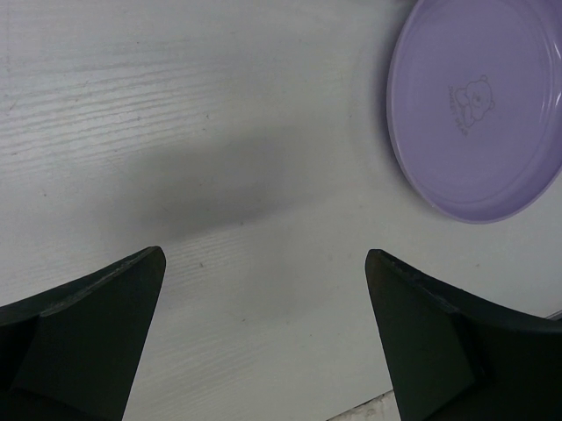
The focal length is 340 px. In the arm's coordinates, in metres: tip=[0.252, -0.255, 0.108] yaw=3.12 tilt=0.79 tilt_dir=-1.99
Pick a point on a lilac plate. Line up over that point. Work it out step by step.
Lilac plate: pixel (479, 105)
Where the gripper would land: (222, 220)
Offset right in the image: about 0.212 m
Offset up in the image: about 0.085 m
Image right, in the arm's axes = (cos(yaw), sin(yaw)) = (cos(3.12), sin(3.12)) = (-1.000, 0.022)
Image up, in the arm's axes = (-sin(yaw), cos(yaw)) = (-0.022, -1.000)
Move = offset right * image right + offset up * image up = 0.212 * (-1.000, 0.022) + 0.085 * (-0.022, -1.000) = (-0.214, -0.080) m
New position = tip + move = (0.252, -0.255) + (-0.214, -0.080) = (0.038, -0.335) m
Distance to move = sqrt((-0.214)^2 + (-0.080)^2) = 0.228 m
Lined up before the move (within 0.02 m)? 0.228 >= 0.02, so no
